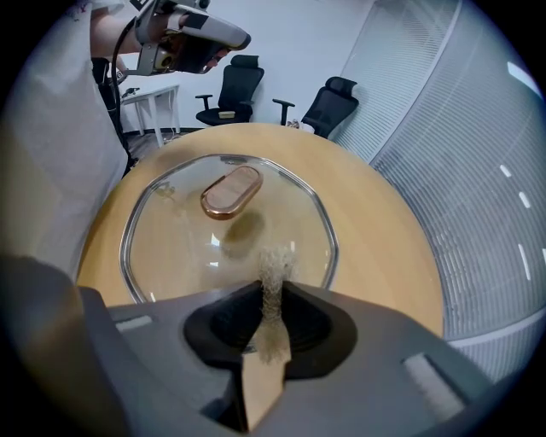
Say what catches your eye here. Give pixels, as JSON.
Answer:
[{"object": "glass pot lid", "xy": [170, 239]}]

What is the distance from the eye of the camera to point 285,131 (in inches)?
16.57

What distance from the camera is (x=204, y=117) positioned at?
1.027 meters

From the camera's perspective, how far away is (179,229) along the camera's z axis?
14.2 cm

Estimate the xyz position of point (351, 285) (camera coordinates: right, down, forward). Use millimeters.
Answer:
(114, 100, 162)

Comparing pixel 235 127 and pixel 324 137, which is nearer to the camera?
pixel 235 127

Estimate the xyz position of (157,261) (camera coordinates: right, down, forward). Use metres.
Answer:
(-0.135, 0.050, 0.114)

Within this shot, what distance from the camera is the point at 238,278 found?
5.18 inches

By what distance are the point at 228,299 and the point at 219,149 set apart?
0.292m

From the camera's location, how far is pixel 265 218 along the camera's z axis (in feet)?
0.612

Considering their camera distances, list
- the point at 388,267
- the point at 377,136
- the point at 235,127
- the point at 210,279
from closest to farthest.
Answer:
1. the point at 210,279
2. the point at 388,267
3. the point at 235,127
4. the point at 377,136

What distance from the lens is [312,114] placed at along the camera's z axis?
1.106 m

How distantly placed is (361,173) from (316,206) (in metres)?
0.334

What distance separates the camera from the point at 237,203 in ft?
0.340

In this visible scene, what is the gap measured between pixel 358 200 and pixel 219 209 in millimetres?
329

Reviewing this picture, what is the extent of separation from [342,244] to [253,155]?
256 millimetres

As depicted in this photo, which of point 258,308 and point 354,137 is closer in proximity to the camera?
point 258,308

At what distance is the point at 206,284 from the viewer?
0.391 ft
